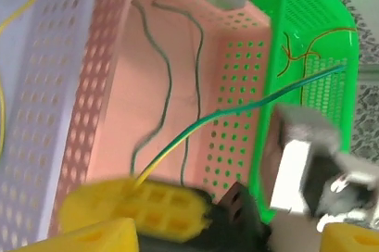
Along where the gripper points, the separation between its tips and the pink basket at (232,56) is 38 cm.
